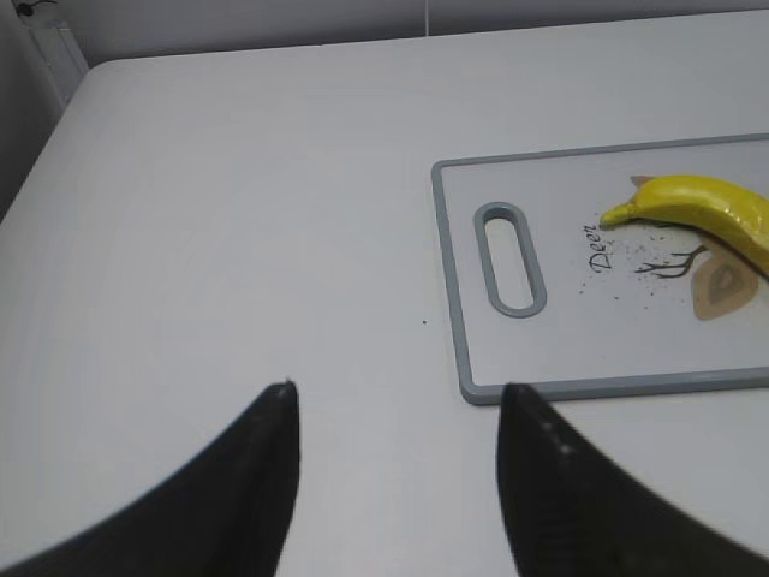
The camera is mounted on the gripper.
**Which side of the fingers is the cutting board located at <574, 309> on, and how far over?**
right: 0.123 metres

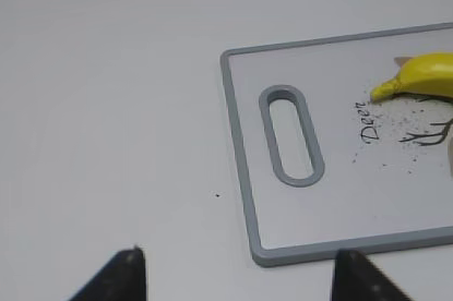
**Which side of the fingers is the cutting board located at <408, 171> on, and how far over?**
right: 0.133 metres

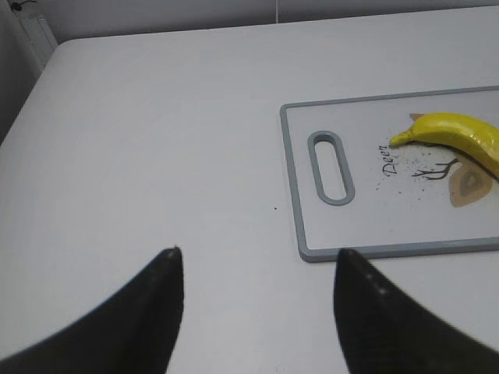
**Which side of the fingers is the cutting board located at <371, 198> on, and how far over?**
right: 0.122 metres

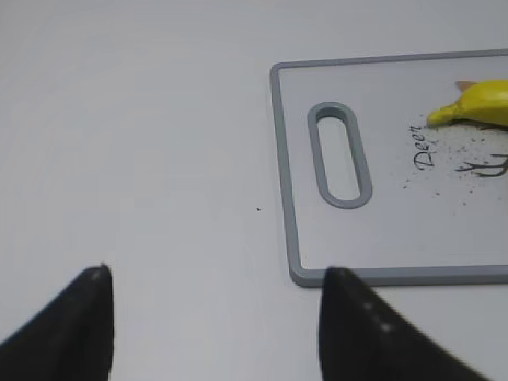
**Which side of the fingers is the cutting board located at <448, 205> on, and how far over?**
right: 0.171 metres

